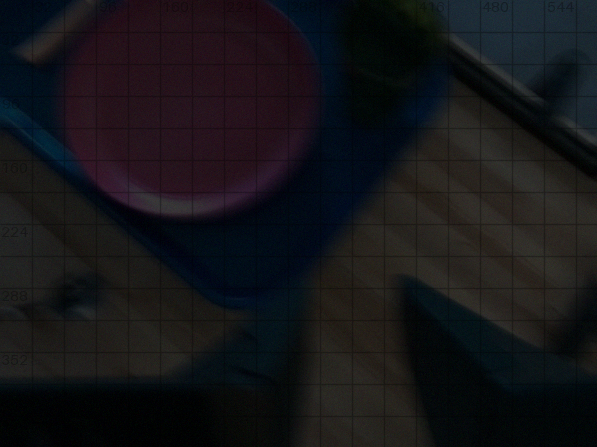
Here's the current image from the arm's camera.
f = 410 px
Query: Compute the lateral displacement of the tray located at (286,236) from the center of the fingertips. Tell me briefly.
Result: Close to 1.8 in to the left.
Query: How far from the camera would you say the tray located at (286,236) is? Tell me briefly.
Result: About 16.0 in from the camera.
